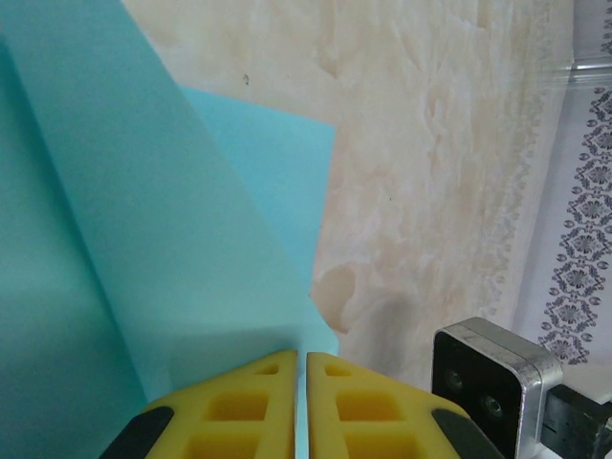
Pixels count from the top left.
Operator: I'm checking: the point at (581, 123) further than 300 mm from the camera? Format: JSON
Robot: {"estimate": true}
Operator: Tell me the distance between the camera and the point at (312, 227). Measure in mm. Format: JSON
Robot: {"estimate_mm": 119}
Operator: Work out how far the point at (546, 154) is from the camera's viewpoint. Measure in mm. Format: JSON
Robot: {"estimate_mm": 564}
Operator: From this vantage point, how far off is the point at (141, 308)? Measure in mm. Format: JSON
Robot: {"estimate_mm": 72}
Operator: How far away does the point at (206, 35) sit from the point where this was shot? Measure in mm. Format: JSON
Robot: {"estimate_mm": 77}
